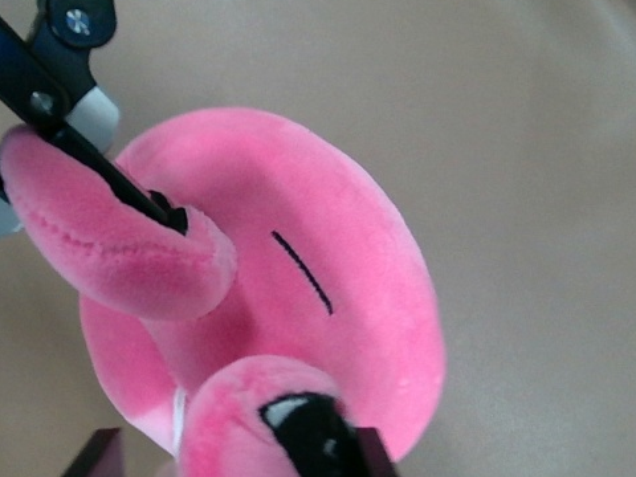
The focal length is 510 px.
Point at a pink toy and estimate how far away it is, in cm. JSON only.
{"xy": [292, 298], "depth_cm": 18.1}
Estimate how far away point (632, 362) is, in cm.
50.9
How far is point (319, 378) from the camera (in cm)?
15.3
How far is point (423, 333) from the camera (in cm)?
17.7
